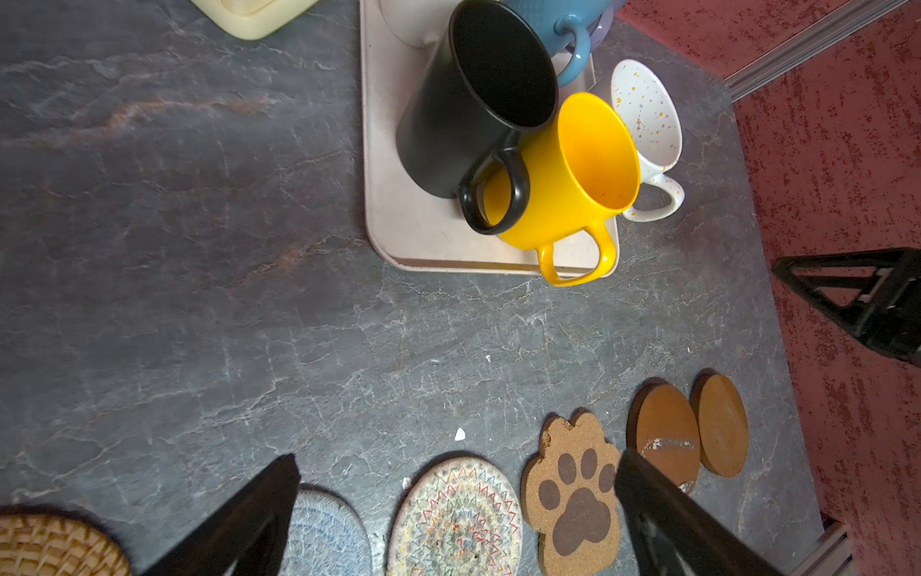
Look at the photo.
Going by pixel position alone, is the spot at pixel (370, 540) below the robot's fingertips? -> Yes.
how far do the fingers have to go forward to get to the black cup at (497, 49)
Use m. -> ~0.208 m.
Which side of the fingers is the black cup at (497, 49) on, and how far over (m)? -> Right by 0.031 m.
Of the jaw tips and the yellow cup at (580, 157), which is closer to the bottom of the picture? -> The jaw tips.
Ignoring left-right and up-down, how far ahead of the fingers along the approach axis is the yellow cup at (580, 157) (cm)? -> ~21.8 cm.
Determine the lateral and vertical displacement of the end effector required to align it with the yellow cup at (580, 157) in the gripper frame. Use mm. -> Right by 104 mm, then up by 56 mm.
